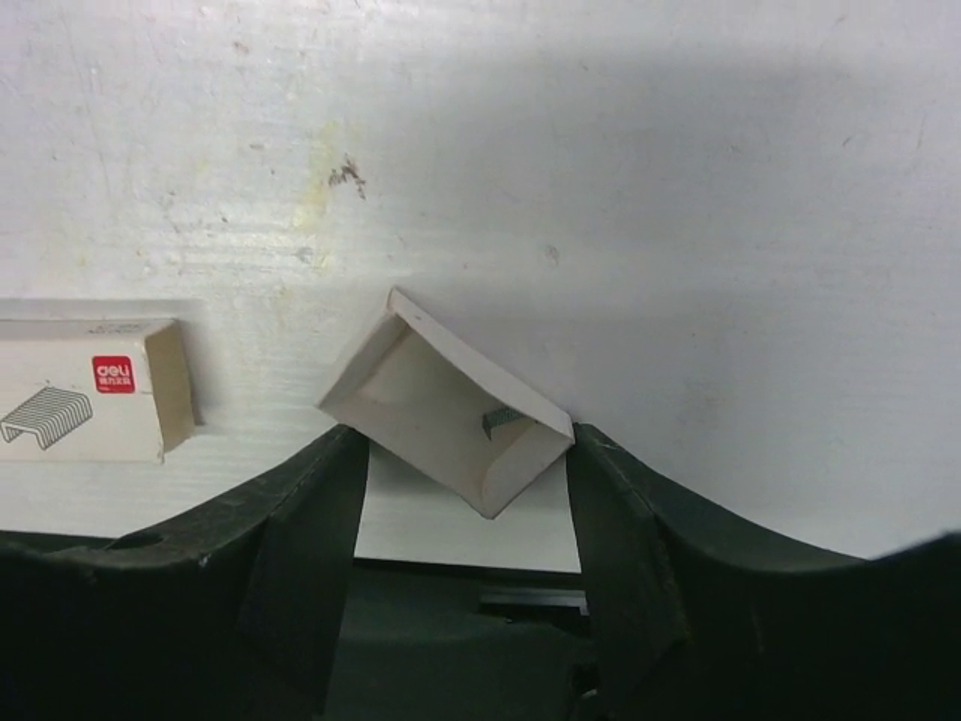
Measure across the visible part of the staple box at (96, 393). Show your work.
Real span ~ 3.1 cm
Endpoints: (96, 322), (96, 460)
Span in the image = 460 - 322 = 138 px
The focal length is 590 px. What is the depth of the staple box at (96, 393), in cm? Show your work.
Distance = focal length * real span / span in the image = 590 * 3.1 / 138 = 13.3 cm
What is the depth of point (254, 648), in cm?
7.3
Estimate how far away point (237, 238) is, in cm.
12.9
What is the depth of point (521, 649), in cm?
18.7
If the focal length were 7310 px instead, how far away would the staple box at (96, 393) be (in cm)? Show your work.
Distance = focal length * real span / span in the image = 7310 * 3.1 / 138 = 164.2 cm
